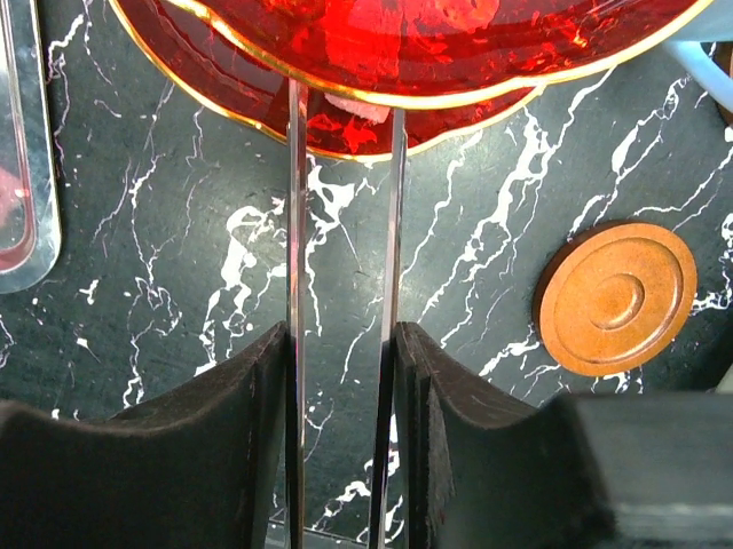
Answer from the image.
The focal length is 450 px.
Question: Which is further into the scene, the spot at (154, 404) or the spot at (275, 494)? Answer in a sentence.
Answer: I'd go with the spot at (275, 494).

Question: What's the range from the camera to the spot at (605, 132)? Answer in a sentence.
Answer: It's roughly 10.3 inches from the lens.

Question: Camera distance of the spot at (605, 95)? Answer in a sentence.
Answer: It's roughly 10.0 inches from the lens.

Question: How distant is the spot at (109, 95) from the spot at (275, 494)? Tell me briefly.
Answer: roughly 10.9 inches

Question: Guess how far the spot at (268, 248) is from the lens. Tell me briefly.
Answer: About 10.3 inches from the camera.

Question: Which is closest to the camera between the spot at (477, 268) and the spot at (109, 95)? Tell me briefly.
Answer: The spot at (109, 95), by the look of it.

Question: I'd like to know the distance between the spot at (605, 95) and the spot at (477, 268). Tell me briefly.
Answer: ~4.8 inches

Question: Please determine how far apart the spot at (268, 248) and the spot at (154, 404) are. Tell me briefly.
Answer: Roughly 7.4 inches in a straight line.

